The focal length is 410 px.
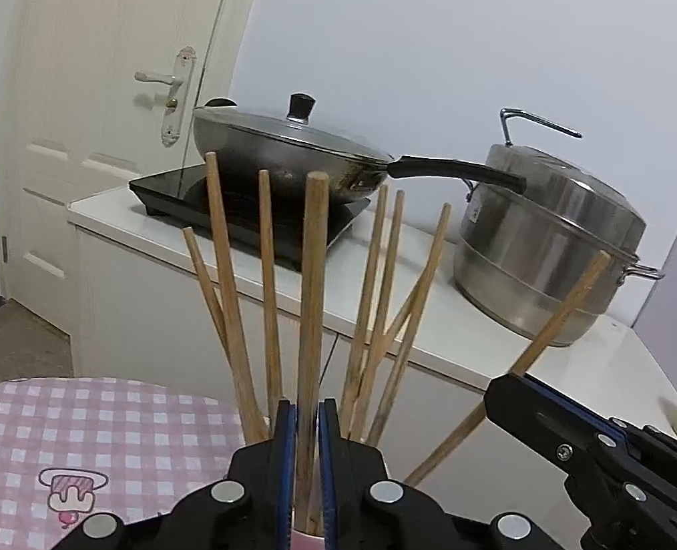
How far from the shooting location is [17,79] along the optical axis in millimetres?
965

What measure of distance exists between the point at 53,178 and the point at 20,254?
394 millimetres

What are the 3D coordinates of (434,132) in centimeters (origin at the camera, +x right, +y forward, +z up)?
(19.6, 79.1, 29.0)

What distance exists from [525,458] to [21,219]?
5.261 feet

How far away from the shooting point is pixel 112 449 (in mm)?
262

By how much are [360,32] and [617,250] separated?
634 millimetres

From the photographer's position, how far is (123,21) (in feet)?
2.758

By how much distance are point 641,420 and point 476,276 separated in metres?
0.324

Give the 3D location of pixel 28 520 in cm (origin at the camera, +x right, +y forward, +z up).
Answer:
(-20.4, 17.9, -16.0)

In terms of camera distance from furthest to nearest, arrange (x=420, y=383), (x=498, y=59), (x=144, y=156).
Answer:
(x=144, y=156) > (x=498, y=59) > (x=420, y=383)

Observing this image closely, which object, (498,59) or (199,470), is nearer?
(199,470)

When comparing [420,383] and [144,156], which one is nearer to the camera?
[420,383]

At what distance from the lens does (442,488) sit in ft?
1.526

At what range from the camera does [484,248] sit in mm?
550

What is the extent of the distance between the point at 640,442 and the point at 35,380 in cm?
42.2

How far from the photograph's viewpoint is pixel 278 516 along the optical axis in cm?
7.1

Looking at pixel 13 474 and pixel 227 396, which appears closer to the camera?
pixel 13 474

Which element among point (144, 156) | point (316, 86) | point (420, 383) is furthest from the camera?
point (144, 156)

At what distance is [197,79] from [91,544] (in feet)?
3.259

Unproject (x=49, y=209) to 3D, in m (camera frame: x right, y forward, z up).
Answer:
(-0.936, 1.104, 0.238)

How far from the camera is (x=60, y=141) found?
1011mm

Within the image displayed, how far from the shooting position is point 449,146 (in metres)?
0.792

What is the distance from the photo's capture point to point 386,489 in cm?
7.6
